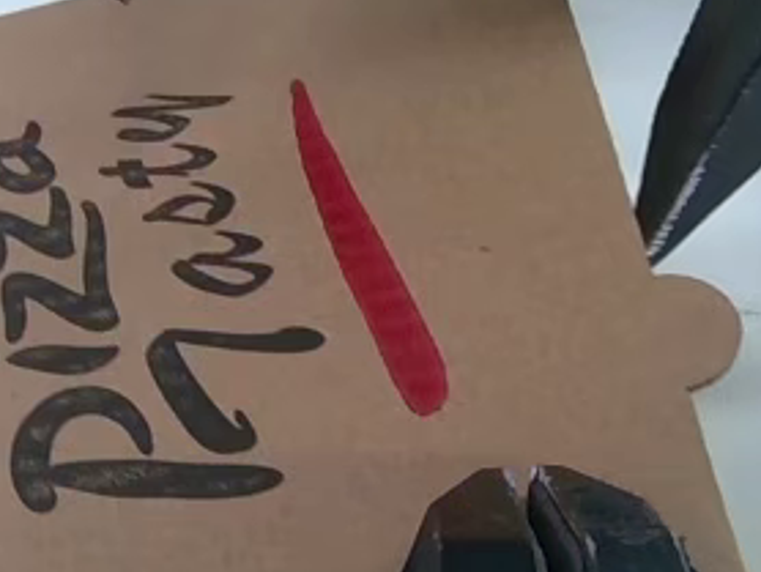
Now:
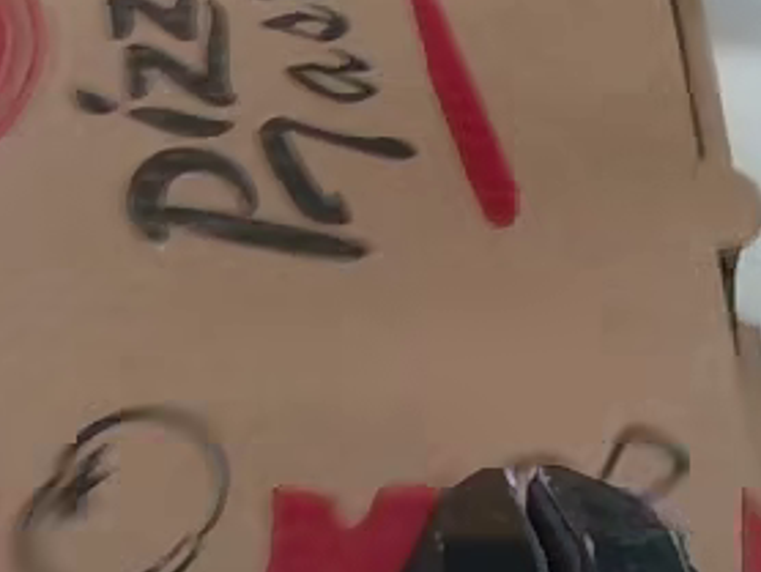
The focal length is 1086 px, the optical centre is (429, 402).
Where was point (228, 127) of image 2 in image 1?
[114, 353]
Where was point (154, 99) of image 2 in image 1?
[33, 337]
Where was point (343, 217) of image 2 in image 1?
[248, 440]
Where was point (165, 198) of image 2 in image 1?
[51, 455]
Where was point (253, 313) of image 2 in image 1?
out of view
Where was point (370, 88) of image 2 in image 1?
[265, 270]
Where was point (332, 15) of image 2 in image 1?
[215, 190]
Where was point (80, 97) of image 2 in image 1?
out of view
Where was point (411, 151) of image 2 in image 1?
[318, 339]
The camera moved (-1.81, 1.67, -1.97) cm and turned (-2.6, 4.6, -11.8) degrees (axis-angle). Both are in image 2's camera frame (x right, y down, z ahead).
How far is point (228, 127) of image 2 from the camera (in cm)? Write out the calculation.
Match in image 1: (114, 353)
Lens distortion: small
With the camera's turn undone = (114, 353) rotated by (2.6, -4.6, 11.8) degrees = (39, 227)
Disparity in x = 39 - 228 = -189 px
Pixels from centre = 39 - 429 = -390 px
Depth = (focal length × move right - pixels from centre × move ahead) / disparity = (1086 × (-1.81) - (-390) × (-1.97)) / (-189) = (-1965.66 - 768.3) / (-189) = -2733.96 / (-189) = 14.5 cm
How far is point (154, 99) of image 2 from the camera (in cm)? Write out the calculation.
Match in image 1: (33, 337)
Lens distortion: small
With the camera's turn undone = (33, 337) rotated by (2.6, -4.6, 11.8) degrees = (-43, 193)
Disparity in x = -43 - 154 = -197 px
Pixels from centre = -43 - 429 = -472 px
Depth = (focal length × move right - pixels from centre × move ahead) / disparity = (1086 × (-1.81) - (-472) × (-1.97)) / (-197) = (-1965.66 - 929.84) / (-197) = -2895.5 / (-197) = 14.7 cm
